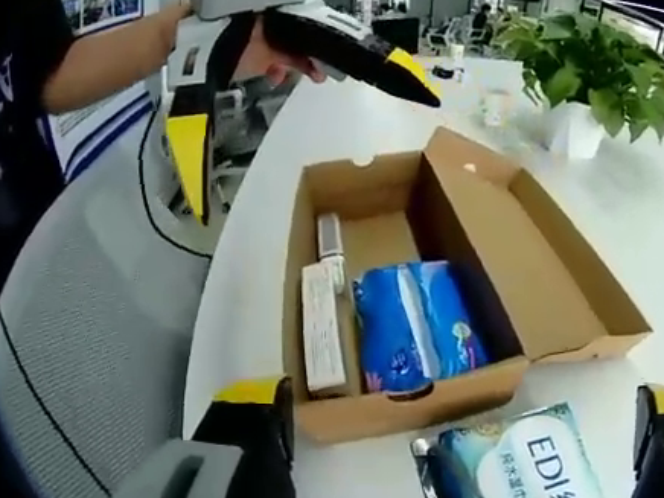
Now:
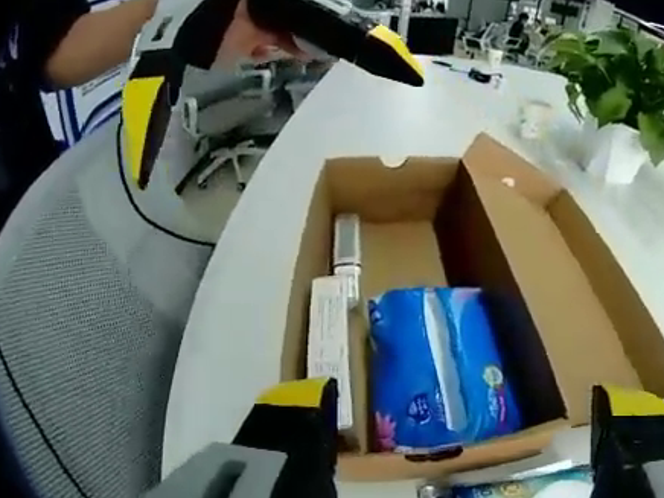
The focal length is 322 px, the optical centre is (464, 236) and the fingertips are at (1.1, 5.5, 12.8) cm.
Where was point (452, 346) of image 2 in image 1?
[424, 310]
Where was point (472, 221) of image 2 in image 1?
[438, 206]
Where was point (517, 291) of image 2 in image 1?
[477, 260]
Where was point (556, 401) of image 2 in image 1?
[514, 342]
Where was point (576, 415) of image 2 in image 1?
[532, 351]
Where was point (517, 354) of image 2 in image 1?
[480, 310]
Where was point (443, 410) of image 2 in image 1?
[420, 360]
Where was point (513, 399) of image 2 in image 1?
[480, 347]
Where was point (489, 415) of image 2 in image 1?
[460, 362]
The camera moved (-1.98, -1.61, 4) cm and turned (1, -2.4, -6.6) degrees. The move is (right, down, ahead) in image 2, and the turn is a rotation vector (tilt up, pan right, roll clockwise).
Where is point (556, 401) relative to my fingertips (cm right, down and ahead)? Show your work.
In image 1: (514, 342)
Lens distortion: too large to triangulate
Depth: about 16.3 cm
Right of the camera: about 5.3 cm
Down from the camera: about 9.5 cm
From the fingertips = (right, down, depth) - fingertips = (5.3, 9.5, 16.3) - (1.1, 5.5, 12.8) = (4.2, 4.0, 3.5) cm
If I closed now, would that point be between the fingertips? no
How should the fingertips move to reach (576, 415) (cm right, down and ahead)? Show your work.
In image 1: (532, 351)
Lens distortion: too large to triangulate
Depth: about 15.3 cm
Right of the camera: about 6.3 cm
Down from the camera: about 10.1 cm
From the fingertips = (right, down, depth) - fingertips = (6.3, 10.1, 15.3) - (1.1, 5.5, 12.8) = (5.2, 4.6, 2.5) cm
If I closed now, would that point be between the fingertips? no
